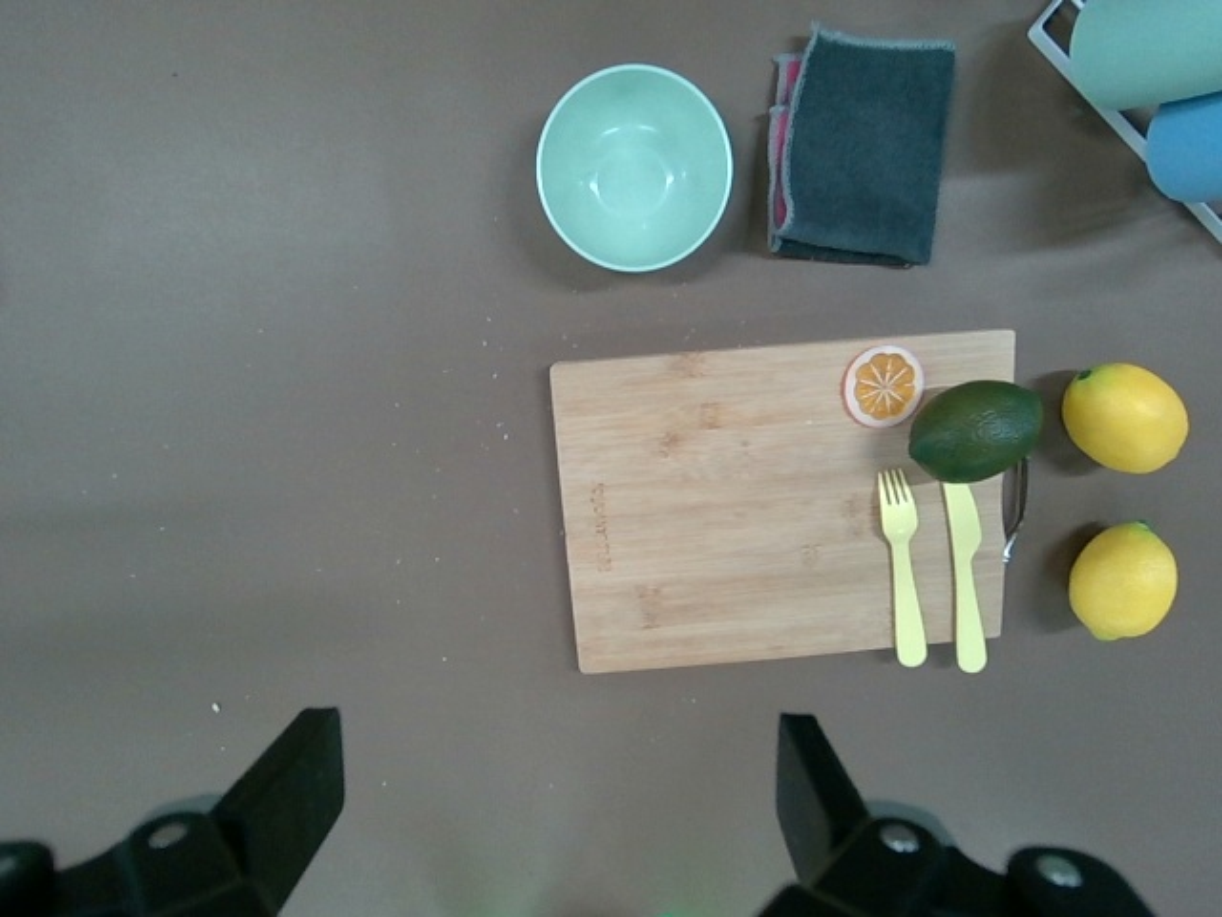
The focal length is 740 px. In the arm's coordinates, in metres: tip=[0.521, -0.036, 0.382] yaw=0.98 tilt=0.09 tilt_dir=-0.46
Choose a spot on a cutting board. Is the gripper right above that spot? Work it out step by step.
Cutting board: pixel (722, 533)
Spot straight below the gripper: (588, 440)
Error right in the image ≈ 0.098 m
Error up in the image ≈ -0.072 m
Image right, in the arm's axes = (cos(yaw), sin(yaw)) = (cos(0.98), sin(0.98)) = (0.557, 0.830)
Image up, in the arm's axes = (-sin(yaw), cos(yaw)) = (-0.830, 0.557)
Move = error right * image right + error up * image up = 0.098 * (0.557, 0.830) + (-0.072) * (-0.830, 0.557) = (0.114, 0.041) m
New position = tip + move = (0.521, -0.036) + (0.114, 0.041) = (0.635, 0.005) m
Length of the move = sqrt(0.114^2 + 0.041^2) = 0.121 m
Lined up (within 0.02 m)? 0.121 >= 0.02, so no
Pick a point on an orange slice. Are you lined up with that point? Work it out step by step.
Orange slice: pixel (884, 381)
Spot straight below the gripper: (588, 440)
Error right in the image ≈ 0.210 m
Error up in the image ≈ 0.041 m
Image right, in the arm's axes = (cos(yaw), sin(yaw)) = (cos(0.98), sin(0.98)) = (0.557, 0.830)
Image up, in the arm's axes = (-sin(yaw), cos(yaw)) = (-0.830, 0.557)
Move = error right * image right + error up * image up = 0.210 * (0.557, 0.830) + 0.041 * (-0.830, 0.557) = (0.083, 0.197) m
New position = tip + move = (0.521, -0.036) + (0.083, 0.197) = (0.604, 0.161) m
Length of the move = sqrt(0.083^2 + 0.197^2) = 0.214 m
Lined up (within 0.02 m)? 0.214 >= 0.02, so no
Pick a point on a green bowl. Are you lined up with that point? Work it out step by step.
Green bowl: pixel (634, 163)
Spot straight below the gripper: (588, 440)
Error right in the image ≈ 0.033 m
Error up in the image ≈ 0.187 m
Image right, in the arm's axes = (cos(yaw), sin(yaw)) = (cos(0.98), sin(0.98)) = (0.557, 0.830)
Image up, in the arm's axes = (-sin(yaw), cos(yaw)) = (-0.830, 0.557)
Move = error right * image right + error up * image up = 0.033 * (0.557, 0.830) + 0.187 * (-0.830, 0.557) = (-0.137, 0.132) m
New position = tip + move = (0.521, -0.036) + (-0.137, 0.132) = (0.384, 0.096) m
Length of the move = sqrt((-0.137)^2 + 0.132^2) = 0.190 m
Lined up (within 0.02 m)? 0.190 >= 0.02, so no
